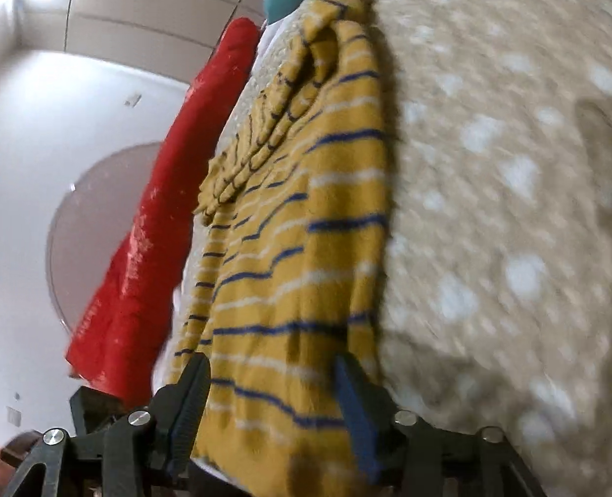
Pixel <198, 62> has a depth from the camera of 2.01 m.
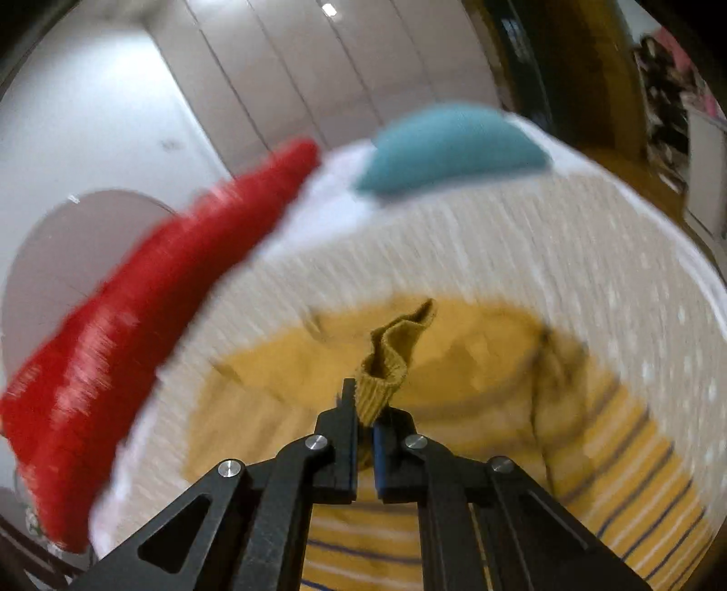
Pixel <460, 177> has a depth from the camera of 0.51 m.
